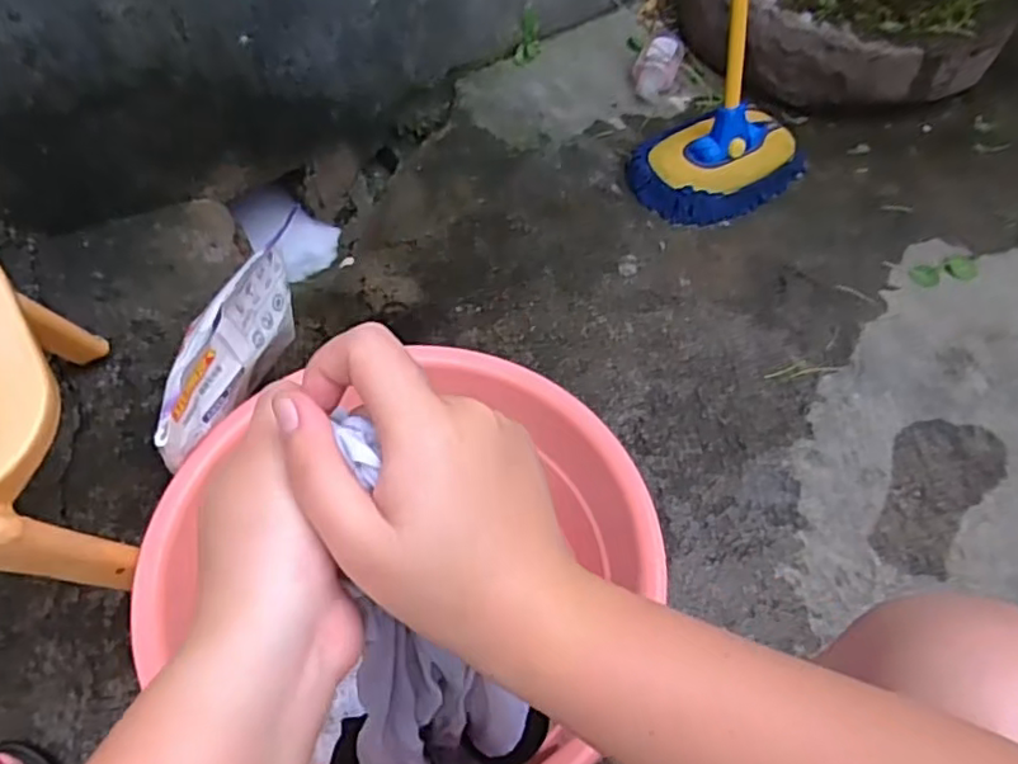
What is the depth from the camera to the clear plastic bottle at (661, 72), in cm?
123.5
